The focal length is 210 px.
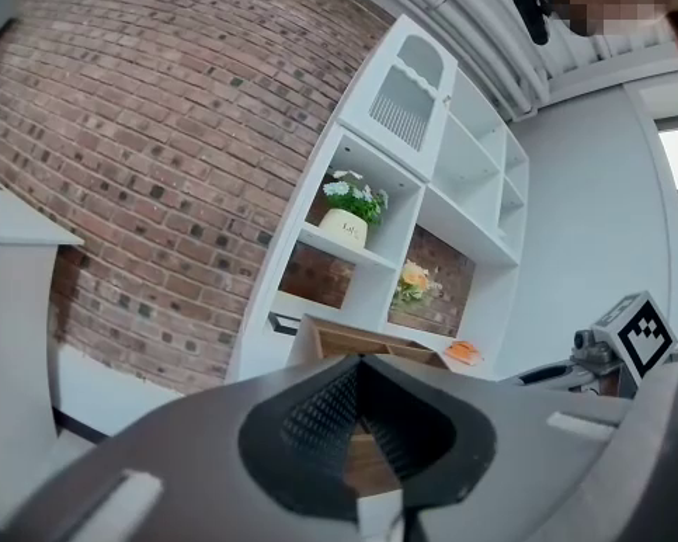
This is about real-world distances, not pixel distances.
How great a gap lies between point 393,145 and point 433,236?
633 mm

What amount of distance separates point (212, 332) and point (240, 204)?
1.404ft

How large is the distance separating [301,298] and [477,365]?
83.8 centimetres

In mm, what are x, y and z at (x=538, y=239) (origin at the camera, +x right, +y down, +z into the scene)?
(1259, -177, 1003)

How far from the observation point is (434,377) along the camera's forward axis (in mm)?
72

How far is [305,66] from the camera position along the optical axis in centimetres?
64.8

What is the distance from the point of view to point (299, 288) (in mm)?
744

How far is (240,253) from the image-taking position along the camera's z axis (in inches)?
26.12

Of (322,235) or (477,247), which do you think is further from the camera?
(477,247)

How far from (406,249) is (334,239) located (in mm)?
194

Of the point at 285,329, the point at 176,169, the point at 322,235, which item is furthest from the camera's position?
the point at 176,169

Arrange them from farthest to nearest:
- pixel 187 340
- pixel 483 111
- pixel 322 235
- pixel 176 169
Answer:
pixel 483 111 > pixel 187 340 > pixel 176 169 > pixel 322 235

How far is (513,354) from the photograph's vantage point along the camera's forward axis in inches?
38.57

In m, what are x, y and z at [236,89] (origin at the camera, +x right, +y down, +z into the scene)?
(-0.386, -0.638, 0.570)

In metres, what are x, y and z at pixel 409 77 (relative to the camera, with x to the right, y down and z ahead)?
(0.204, -0.589, 0.474)

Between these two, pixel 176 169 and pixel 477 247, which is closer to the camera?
pixel 176 169

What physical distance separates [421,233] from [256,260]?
731 mm

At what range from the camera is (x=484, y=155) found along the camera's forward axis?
2.168ft

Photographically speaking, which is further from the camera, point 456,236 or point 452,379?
point 456,236

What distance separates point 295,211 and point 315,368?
367 millimetres

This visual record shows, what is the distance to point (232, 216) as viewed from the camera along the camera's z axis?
2.099 feet

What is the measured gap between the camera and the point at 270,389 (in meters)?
0.068

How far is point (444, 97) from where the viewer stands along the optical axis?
0.521m
